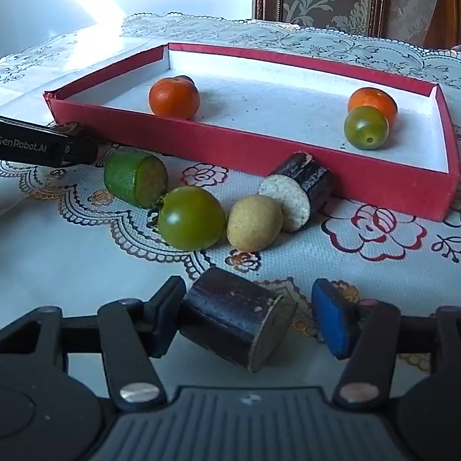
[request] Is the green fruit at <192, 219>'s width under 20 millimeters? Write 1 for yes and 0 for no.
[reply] 0
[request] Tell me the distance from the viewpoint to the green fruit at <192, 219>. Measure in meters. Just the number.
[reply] 0.179
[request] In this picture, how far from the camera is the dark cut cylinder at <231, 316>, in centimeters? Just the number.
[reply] 11.4
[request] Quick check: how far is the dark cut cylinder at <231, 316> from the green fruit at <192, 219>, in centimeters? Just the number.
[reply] 7.4
